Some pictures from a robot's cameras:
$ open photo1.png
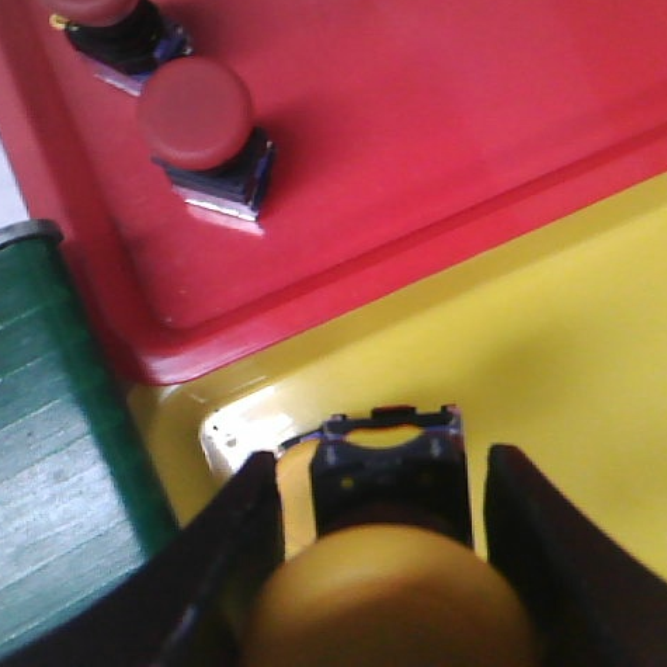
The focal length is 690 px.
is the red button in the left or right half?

left

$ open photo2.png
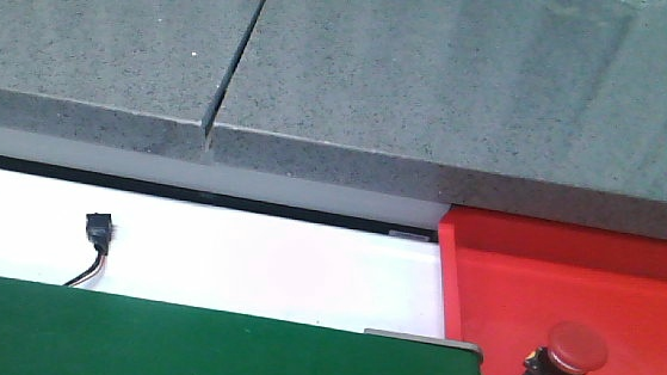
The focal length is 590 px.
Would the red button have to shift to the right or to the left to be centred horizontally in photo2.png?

left

